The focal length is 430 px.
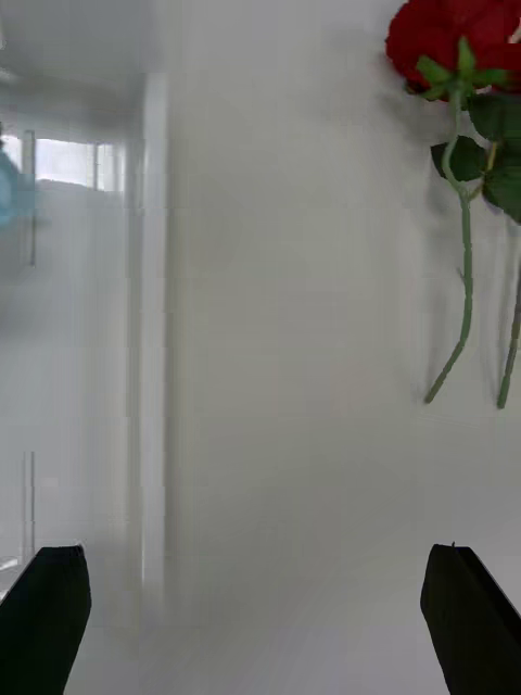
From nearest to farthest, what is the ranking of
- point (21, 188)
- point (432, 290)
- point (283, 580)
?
point (21, 188), point (283, 580), point (432, 290)

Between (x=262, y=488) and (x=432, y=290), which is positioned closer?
(x=262, y=488)

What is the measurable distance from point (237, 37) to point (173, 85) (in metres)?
0.061

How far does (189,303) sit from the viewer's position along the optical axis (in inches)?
10.88

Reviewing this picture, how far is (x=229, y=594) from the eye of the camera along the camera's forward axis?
0.953 feet

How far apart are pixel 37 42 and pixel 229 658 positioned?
38.7cm

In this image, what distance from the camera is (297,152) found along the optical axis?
304mm

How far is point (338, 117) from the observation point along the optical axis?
1.037 ft

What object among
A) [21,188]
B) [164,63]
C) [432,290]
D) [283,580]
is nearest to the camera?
[21,188]

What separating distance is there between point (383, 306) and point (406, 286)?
0.029 m

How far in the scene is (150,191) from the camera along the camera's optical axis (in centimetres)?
23.3

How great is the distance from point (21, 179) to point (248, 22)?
188 millimetres

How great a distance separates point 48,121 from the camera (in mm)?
236

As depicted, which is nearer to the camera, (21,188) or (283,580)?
(21,188)

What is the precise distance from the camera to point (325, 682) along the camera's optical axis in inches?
12.63

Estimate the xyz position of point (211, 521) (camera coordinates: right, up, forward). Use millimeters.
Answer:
(-32, -117, 284)

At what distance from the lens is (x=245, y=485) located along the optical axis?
0.962 feet

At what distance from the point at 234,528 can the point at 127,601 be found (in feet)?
0.260

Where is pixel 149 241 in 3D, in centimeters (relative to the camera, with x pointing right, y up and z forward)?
(-6.1, 6.0, 23.9)

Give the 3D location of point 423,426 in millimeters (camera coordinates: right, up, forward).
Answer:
(137, -65, 352)

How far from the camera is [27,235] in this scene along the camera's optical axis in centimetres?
23.5

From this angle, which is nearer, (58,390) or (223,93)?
(58,390)

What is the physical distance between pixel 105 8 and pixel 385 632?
48.4cm
